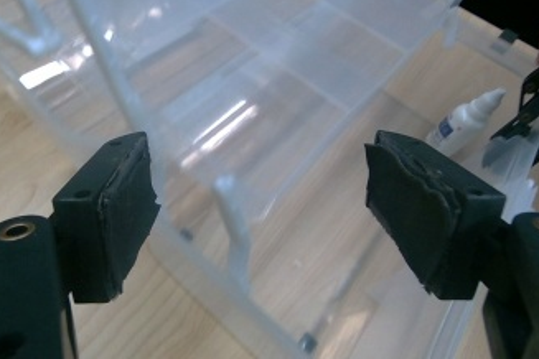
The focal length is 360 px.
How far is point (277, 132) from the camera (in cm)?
35.1
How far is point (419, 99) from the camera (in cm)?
41.0
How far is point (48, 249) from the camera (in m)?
0.07
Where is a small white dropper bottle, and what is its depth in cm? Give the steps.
Location: (465, 122)
Edges: (457, 108), (481, 131)
Apparent span = √((481 − 457)² + (131 − 108)²) = 33 px
Actual span ≈ 3.0 cm
Depth = focal length × actual span ÷ apparent span = 360 × 3.0 ÷ 33 = 32.7 cm
